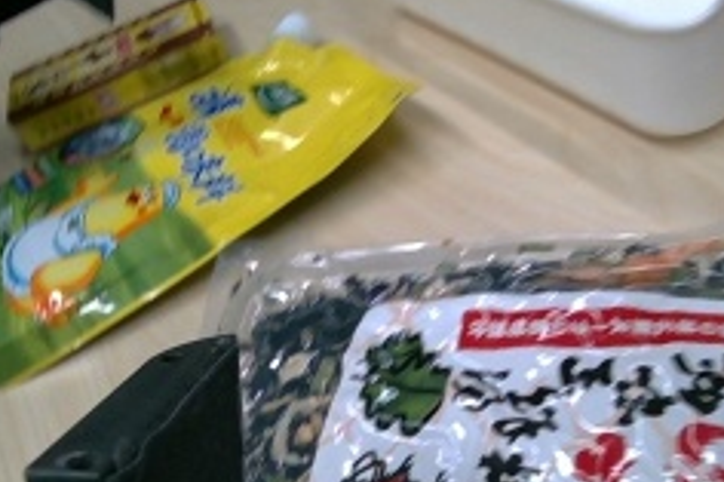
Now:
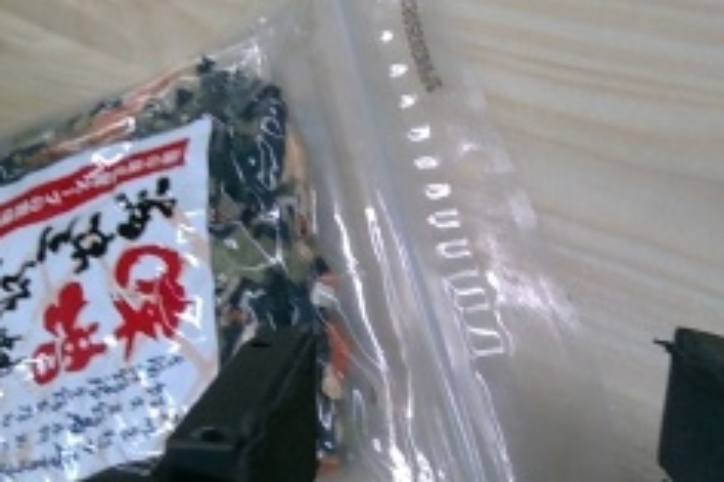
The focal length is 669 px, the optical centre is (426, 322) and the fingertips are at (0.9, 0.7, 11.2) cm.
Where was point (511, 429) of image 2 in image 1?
out of view
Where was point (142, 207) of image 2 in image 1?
[710, 379]
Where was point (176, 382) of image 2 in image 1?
out of view
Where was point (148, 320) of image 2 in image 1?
out of view
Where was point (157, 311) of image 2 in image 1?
out of view
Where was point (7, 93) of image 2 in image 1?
[478, 191]
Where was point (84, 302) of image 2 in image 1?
[629, 462]
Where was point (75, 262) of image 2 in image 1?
[616, 411]
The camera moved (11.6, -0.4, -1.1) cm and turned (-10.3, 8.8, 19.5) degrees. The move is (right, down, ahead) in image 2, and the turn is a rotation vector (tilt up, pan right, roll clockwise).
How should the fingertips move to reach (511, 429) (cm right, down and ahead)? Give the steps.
Same point in image 1: out of view, so can't triangulate
Depth ~ 14.4 cm
Right of the camera = (x - centre x) * depth / focal length = (511 - 426) * 14.4 / 669 = 1.8 cm
Down from the camera = (y - centre y) * depth / focal length = (429 - 322) * 14.4 / 669 = 2.3 cm
Offset = (right, down, depth) - fingertips = (1.8, 2.3, 14.4) - (0.9, 0.7, 11.2) = (0.9, 1.6, 3.2) cm
If I closed now, would that point be between the fingertips? no
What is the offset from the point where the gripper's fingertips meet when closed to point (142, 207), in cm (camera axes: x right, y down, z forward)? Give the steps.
Same point in image 1: (710, 379)
Lens distortion: small
With the camera's turn undone = (710, 379) rotated by (10.3, -8.8, -19.5) degrees = (582, 183)
Parallax in x = 582 - 142 = 440 px
Pixels from centre = 582 - 426 = 156 px
Depth = (focal length * move right - pixels from centre * move ahead) / parallax = (669 * 11.6 - 156 * (-1.1)) / 440 = (7760.4 - (-171.6)) / 440 = 7932 / 440 = 18.0 cm
Right of the camera = (x - centre x) * depth / focal length = (142 - 426) * 18.0 / 669 = -7.6 cm
Down from the camera = (y - centre y) * depth / focal length = (207 - 322) * 18.0 / 669 = -3.1 cm
Offset = (right, down, depth) - fingertips = (-7.6, -3.1, 18.0) - (0.9, 0.7, 11.2) = (-8.5, -3.8, 6.8) cm
If I closed now, would that point be between the fingertips? no
